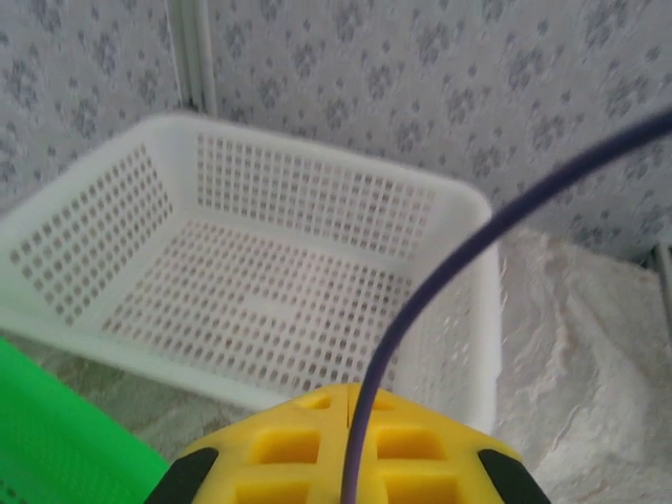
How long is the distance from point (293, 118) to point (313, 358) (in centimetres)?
43.5

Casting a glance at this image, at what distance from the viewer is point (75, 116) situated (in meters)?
0.511

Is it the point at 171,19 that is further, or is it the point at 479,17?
the point at 171,19

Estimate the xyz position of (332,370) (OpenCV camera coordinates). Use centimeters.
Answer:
(-0.7, 9.9, 34.8)

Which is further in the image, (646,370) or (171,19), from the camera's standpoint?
(171,19)

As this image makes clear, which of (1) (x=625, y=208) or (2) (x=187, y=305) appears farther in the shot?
(1) (x=625, y=208)

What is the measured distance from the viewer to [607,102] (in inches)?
18.69

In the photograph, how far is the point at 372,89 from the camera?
0.579 m

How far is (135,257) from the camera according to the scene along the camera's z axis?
0.397 metres

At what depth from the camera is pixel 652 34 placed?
0.422m

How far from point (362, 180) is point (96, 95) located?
0.383 meters

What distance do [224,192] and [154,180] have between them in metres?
0.070

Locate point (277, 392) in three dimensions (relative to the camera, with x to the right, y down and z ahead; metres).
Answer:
(-0.051, 0.111, 0.328)

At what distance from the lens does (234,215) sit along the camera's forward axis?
456 mm

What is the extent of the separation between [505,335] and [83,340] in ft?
1.169

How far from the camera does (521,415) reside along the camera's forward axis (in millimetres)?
347

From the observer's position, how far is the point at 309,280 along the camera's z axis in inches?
16.36

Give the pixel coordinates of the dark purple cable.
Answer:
(454, 257)
